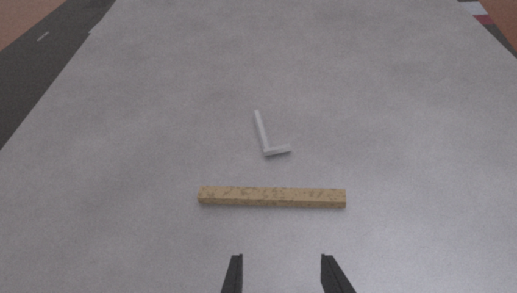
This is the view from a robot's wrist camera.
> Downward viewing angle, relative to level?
About 45°.
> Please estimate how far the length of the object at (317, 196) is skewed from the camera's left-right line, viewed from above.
About 7°.
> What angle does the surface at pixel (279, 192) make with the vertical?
About 90°.
